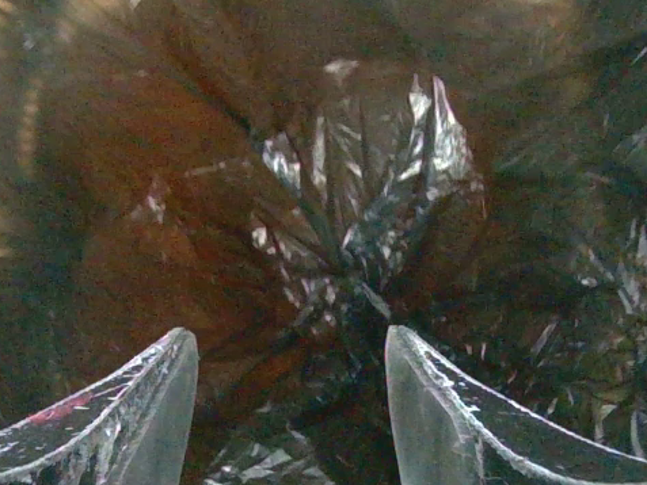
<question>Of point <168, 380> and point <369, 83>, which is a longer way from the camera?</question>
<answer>point <369, 83></answer>
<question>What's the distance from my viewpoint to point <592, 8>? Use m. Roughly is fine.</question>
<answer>0.16 m</answer>
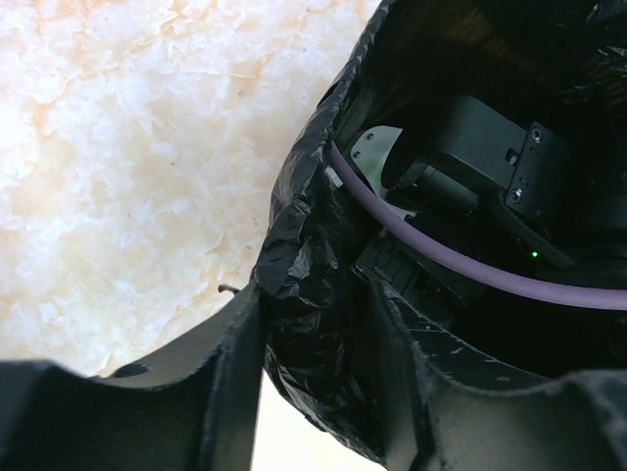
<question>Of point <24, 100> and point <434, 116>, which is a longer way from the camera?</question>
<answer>point <24, 100></answer>
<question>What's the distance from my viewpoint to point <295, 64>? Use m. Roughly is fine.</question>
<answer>0.45 m</answer>
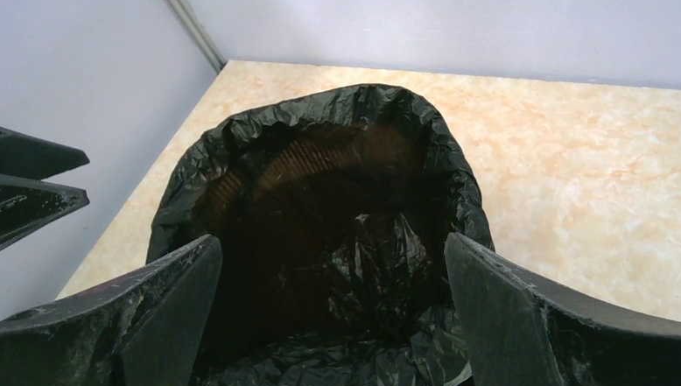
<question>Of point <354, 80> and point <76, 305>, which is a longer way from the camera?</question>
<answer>point <354, 80></answer>
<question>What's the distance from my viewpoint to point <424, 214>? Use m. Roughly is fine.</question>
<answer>0.40 m</answer>
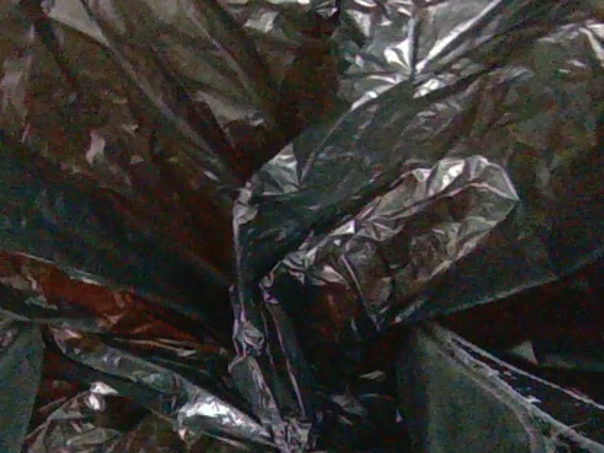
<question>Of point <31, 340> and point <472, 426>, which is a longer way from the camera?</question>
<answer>point <31, 340></answer>
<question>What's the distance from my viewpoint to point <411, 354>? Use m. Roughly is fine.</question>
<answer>0.14 m</answer>
